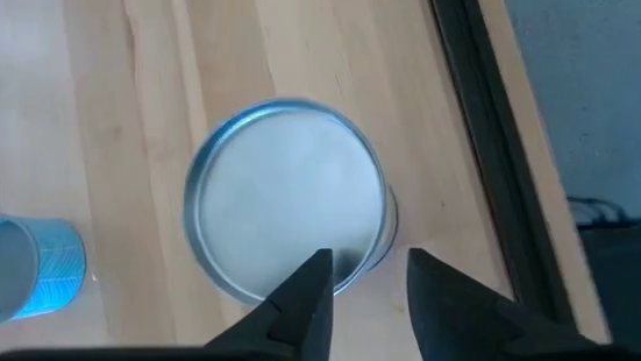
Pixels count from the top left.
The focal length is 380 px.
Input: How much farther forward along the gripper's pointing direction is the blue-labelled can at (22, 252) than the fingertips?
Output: 11.0 cm
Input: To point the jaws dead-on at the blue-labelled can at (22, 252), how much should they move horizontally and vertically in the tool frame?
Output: left 20.3 cm / down 5.3 cm
